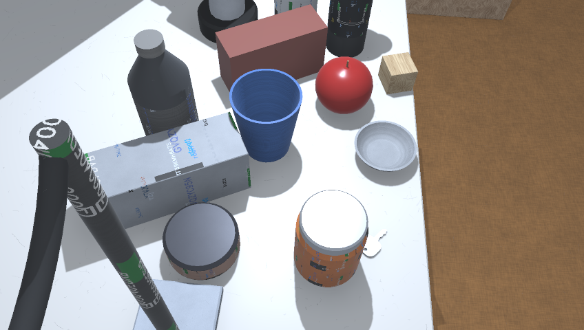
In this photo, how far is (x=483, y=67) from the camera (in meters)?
1.833

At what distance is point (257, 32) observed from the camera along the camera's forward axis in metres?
0.682

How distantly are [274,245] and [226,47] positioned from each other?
26.4 centimetres

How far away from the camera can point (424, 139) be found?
5.395 ft

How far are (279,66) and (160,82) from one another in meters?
0.211

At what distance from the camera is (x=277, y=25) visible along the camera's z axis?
0.691 metres

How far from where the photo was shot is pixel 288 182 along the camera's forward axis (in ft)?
2.132

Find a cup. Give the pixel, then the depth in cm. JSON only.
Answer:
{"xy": [266, 105], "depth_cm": 66.7}

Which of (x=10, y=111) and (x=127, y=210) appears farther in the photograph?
(x=10, y=111)

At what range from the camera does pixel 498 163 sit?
160.0cm

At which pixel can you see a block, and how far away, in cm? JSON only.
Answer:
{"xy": [274, 45], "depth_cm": 67.3}

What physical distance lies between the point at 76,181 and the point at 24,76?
569 mm

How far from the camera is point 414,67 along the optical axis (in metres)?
0.715

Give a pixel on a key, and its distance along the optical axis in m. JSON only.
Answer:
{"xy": [373, 244], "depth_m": 0.602}

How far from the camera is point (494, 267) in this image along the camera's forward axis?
140.5 centimetres

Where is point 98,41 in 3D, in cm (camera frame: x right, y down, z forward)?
(-29.7, -19.0, 78.2)

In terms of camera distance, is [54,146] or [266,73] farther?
[266,73]

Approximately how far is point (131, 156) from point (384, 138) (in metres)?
0.327

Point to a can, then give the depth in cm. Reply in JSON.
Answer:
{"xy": [202, 240], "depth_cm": 56.3}

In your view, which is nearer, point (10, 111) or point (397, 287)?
point (397, 287)

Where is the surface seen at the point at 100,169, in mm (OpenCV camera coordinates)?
(-212, 5, 564)
